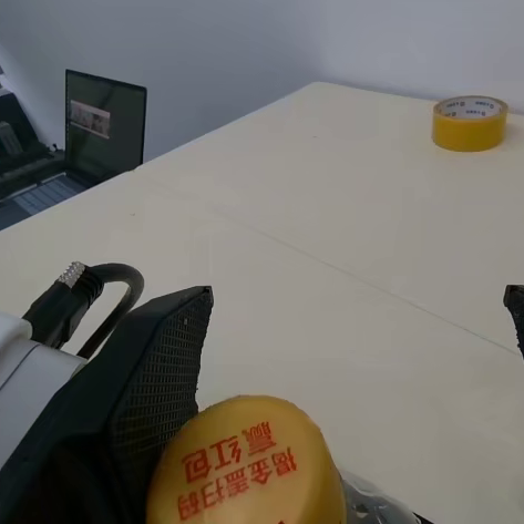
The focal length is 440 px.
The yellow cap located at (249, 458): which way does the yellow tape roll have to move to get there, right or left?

left

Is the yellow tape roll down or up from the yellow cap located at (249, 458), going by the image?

up

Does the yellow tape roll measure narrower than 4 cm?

no

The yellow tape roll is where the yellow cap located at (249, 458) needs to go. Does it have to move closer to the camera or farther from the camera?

farther

